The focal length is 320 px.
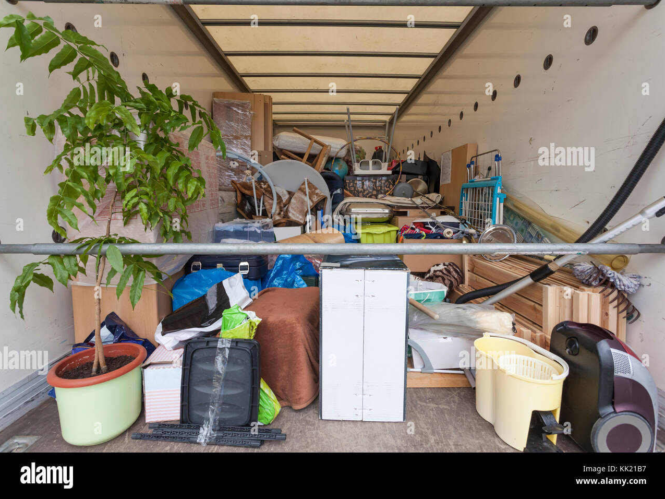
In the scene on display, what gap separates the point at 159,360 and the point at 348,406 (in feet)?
2.88

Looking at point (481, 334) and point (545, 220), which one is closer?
point (481, 334)

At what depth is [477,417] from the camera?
4.74 ft

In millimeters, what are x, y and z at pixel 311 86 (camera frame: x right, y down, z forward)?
(-301, -2327, 4521)

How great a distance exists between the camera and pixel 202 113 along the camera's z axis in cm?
143

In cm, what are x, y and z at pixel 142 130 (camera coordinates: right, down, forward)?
(-79, -49, 132)

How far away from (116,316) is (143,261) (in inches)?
25.4

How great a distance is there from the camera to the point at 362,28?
3.15m

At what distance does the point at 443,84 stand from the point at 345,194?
1.87 meters

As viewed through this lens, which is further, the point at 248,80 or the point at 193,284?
the point at 248,80

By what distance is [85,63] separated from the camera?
3.50 ft

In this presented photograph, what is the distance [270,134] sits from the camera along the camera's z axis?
173 inches

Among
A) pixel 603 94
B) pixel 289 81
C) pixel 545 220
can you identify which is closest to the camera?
pixel 603 94

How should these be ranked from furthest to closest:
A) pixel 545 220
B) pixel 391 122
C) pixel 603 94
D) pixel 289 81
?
pixel 391 122 → pixel 289 81 → pixel 545 220 → pixel 603 94

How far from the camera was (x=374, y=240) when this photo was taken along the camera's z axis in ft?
11.4

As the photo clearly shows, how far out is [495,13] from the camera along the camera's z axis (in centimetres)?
284

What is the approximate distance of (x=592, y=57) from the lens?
1.81 m

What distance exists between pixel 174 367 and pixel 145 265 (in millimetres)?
461

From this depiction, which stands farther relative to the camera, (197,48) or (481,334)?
(197,48)

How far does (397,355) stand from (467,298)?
3.26ft

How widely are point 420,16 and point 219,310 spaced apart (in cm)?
320

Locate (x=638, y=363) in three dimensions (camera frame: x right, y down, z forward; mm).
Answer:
(1102, 411, 1135)

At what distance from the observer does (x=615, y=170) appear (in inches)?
65.0
